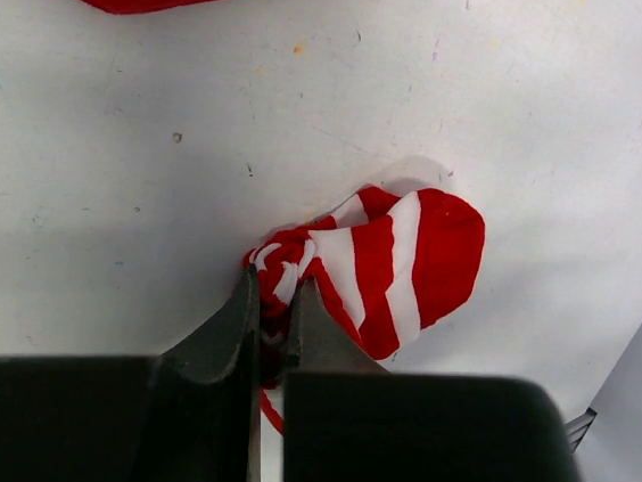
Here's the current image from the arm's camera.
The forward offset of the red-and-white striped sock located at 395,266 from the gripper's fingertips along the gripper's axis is 2.0cm.
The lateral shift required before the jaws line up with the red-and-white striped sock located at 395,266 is 4.2cm right.
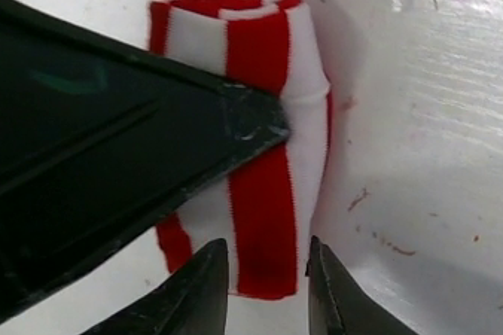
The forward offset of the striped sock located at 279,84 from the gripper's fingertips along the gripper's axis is 3.2cm.
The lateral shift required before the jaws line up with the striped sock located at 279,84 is 0.3cm right.
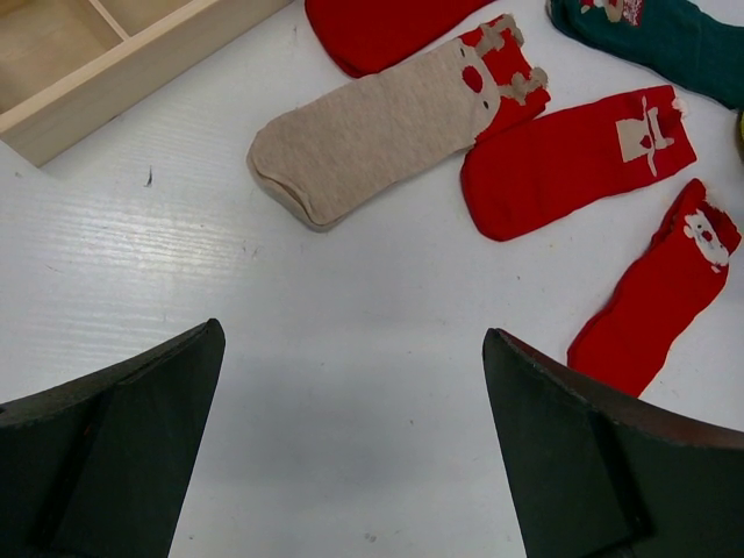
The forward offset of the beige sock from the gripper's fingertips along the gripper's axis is 20.1cm.
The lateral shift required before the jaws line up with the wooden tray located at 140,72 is 12.9cm left.
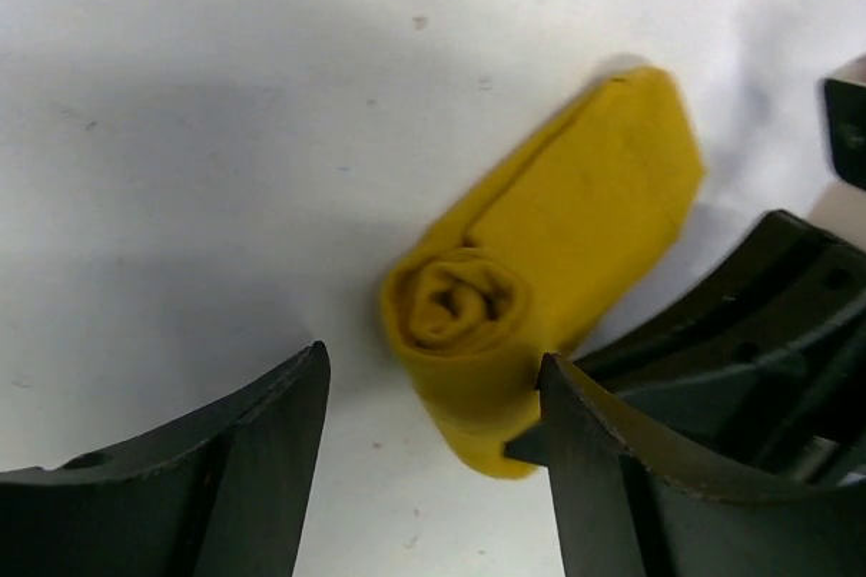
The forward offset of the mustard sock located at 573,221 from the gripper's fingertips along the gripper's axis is 5.6cm.
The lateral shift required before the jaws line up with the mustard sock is 4.4cm right.
